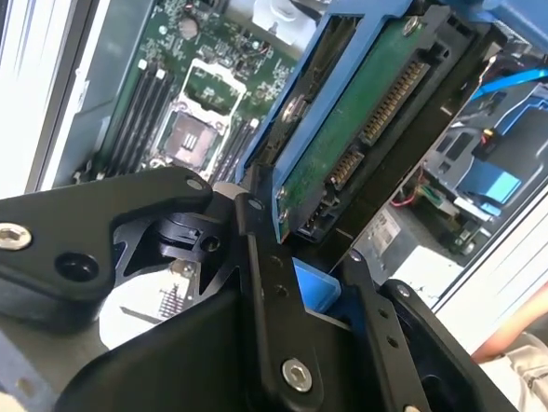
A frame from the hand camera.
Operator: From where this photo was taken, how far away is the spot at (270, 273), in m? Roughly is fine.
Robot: Looks like 0.09 m.
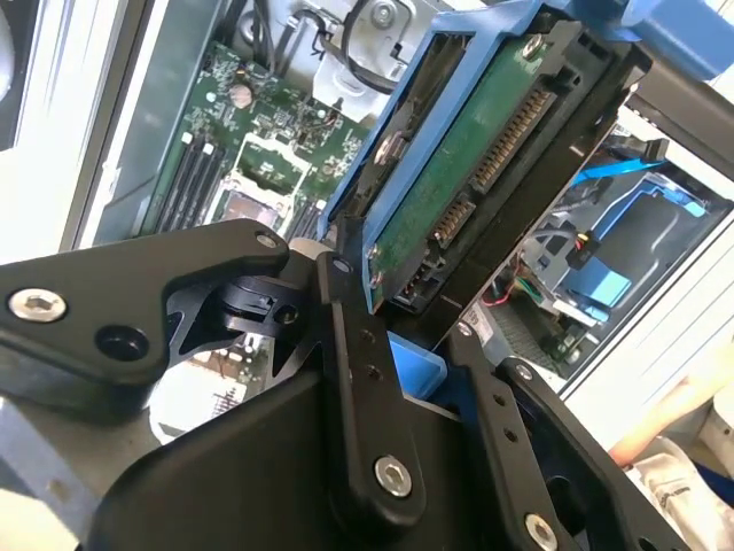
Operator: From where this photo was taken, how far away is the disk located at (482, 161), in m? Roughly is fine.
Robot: Looks like 0.11 m.
